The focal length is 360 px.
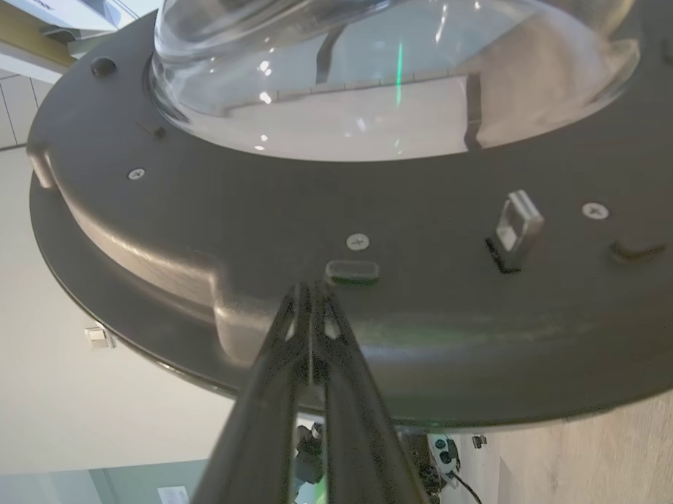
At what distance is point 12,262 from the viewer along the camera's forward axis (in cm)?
114.3

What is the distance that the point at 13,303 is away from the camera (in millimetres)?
1176

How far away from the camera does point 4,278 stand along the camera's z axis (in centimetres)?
115.4

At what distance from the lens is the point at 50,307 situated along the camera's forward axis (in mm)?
1188

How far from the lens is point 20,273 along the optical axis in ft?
3.79
